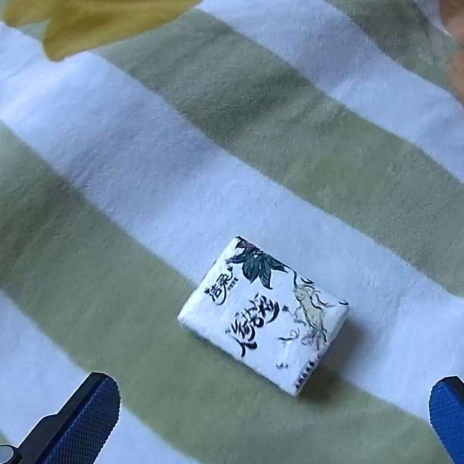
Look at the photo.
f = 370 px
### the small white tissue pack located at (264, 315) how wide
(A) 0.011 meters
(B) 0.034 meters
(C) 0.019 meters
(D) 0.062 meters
D

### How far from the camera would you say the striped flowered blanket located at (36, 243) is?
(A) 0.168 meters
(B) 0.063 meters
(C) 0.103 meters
A

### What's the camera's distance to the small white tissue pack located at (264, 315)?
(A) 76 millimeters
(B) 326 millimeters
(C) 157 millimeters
C

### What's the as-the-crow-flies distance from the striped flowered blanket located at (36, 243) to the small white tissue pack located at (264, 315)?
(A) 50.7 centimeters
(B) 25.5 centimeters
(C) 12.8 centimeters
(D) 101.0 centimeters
C

